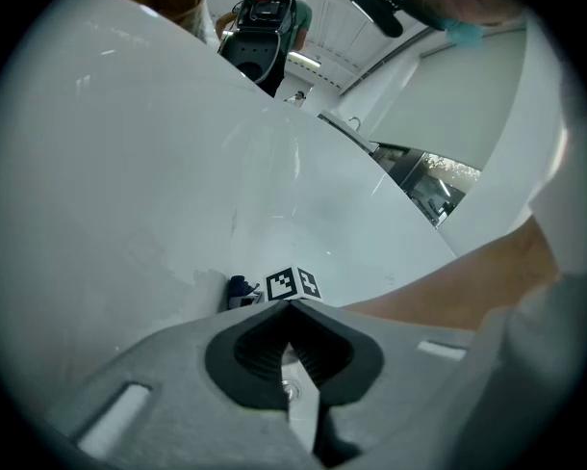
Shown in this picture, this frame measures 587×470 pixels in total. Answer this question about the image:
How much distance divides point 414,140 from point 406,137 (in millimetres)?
111

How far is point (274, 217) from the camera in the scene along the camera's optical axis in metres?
0.70

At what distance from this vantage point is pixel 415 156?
2.912 feet

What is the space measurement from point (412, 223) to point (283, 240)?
532mm

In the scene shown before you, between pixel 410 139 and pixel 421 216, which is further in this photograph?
pixel 410 139

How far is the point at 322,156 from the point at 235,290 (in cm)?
73.6

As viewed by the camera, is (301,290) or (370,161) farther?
(370,161)

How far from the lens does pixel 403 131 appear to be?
899 millimetres

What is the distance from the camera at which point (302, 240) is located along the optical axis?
2.286 ft

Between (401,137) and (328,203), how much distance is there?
3.252 ft

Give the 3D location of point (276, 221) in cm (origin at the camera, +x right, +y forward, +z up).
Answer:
(-8.2, 70.0, 6.8)

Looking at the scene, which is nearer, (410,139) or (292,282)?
(292,282)

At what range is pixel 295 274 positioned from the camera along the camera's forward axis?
0.779ft

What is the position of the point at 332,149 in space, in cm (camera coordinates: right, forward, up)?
(21.4, 70.9, 46.4)

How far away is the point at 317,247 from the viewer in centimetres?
69.2

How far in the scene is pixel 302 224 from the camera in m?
0.75

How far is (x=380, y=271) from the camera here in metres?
0.48

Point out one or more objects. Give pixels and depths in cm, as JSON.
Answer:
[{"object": "cloth", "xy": [240, 290], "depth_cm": 32.9}]
